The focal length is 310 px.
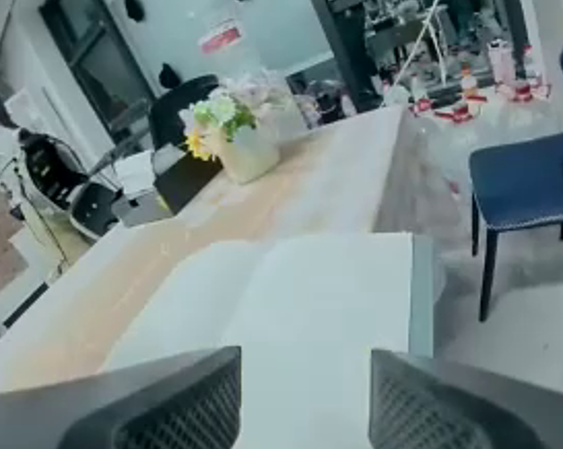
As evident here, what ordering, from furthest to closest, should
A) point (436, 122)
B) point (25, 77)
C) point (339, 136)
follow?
point (25, 77) → point (436, 122) → point (339, 136)

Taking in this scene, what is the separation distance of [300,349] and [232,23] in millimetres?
1514

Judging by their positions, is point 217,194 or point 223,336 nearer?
point 223,336

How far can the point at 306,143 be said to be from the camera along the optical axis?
59.2 centimetres

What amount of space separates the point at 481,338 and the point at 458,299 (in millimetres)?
174

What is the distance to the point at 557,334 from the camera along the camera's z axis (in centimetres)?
69.9

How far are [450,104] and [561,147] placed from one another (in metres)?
0.810

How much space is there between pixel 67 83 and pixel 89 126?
1.751ft

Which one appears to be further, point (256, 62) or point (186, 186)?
point (256, 62)

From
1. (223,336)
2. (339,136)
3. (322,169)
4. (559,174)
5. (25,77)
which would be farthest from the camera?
(25,77)

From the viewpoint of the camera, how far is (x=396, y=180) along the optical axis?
1.236 feet

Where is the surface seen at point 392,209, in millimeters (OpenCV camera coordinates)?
(127, -17, 342)

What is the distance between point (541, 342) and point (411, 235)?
86.4cm

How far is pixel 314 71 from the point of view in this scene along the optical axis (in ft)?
6.086

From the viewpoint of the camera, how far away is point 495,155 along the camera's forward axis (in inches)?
31.66

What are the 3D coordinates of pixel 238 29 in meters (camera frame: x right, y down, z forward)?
(-0.218, -0.920, 1.320)

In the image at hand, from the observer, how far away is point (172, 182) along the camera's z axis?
24.08 inches

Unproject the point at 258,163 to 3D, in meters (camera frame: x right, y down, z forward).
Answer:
(-0.041, -0.107, 0.540)

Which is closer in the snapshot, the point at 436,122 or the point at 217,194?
the point at 217,194

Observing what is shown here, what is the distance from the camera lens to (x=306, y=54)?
177.1cm

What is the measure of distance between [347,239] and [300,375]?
129mm

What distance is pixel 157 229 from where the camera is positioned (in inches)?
23.29

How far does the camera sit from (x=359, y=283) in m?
0.236
